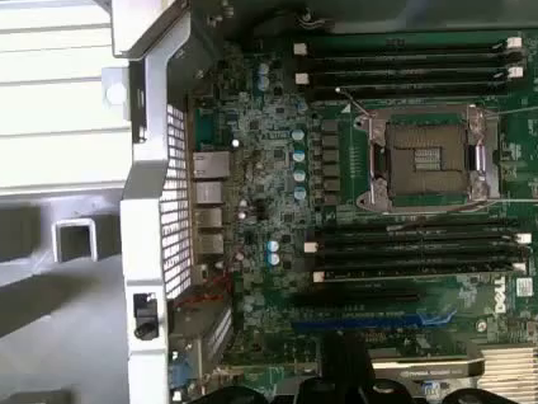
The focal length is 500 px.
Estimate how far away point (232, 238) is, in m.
0.357
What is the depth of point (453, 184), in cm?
35.8
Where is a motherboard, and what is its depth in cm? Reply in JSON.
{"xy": [415, 191], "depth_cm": 35.8}
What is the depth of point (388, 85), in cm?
36.0
